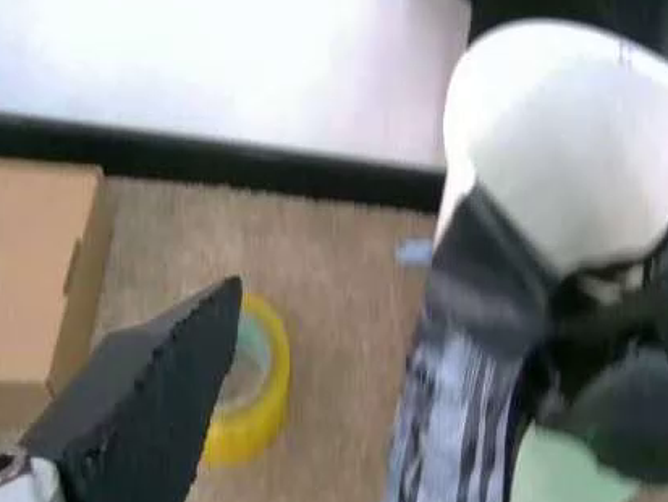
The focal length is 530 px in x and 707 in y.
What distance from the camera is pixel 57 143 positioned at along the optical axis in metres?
0.556

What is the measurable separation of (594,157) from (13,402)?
0.479 meters

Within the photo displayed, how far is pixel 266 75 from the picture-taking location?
20.43 inches

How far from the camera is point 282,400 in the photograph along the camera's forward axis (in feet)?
1.536

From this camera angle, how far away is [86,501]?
75mm

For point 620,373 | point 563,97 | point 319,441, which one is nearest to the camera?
point 620,373

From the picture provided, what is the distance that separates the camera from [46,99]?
1.776 ft

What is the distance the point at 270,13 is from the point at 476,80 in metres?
0.234

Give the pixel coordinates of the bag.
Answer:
[453, 438]

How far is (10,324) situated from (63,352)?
4.0 centimetres

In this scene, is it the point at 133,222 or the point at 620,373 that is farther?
the point at 133,222

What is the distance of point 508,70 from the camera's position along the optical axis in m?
0.333

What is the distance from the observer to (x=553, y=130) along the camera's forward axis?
0.380 meters

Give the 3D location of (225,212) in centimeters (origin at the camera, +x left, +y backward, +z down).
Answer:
(10.9, -56.8, -2.9)

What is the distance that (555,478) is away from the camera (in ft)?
1.015

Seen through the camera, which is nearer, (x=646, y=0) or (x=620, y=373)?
(x=620, y=373)

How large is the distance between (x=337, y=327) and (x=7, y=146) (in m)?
0.347

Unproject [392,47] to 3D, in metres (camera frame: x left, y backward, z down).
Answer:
(-0.057, -0.499, -0.142)
